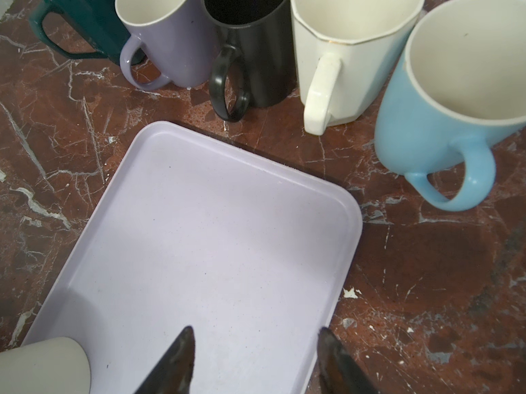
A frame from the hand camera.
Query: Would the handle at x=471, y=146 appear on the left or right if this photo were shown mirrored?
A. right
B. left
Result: B
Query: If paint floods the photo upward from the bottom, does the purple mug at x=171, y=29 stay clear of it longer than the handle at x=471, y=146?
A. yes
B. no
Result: A
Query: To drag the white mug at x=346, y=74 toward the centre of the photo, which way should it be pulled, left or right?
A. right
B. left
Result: B
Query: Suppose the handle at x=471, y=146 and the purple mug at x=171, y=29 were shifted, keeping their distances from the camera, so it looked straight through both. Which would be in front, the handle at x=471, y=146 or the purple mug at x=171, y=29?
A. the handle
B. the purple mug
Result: A
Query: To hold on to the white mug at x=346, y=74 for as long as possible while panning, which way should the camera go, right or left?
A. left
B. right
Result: B
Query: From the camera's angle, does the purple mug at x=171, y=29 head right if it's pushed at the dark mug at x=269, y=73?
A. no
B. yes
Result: B
